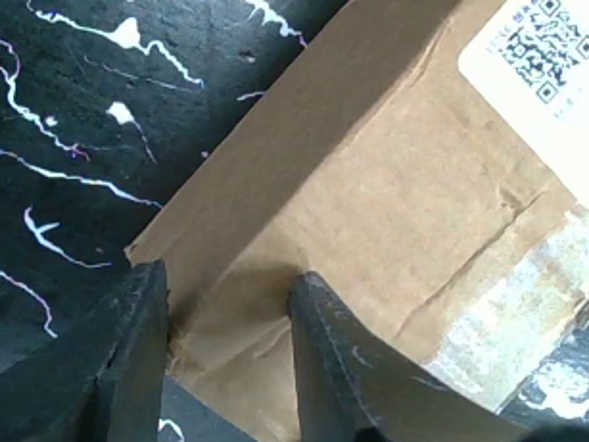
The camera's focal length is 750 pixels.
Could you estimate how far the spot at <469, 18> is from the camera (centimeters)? 14.3 centimeters.
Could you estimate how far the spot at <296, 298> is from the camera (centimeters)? 13.9 centimeters.
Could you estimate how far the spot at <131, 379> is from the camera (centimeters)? 10.0 centimeters.
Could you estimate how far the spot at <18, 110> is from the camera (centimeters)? 19.1 centimeters.
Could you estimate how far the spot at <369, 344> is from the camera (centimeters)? 10.5 centimeters.
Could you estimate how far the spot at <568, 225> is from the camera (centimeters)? 16.1 centimeters.
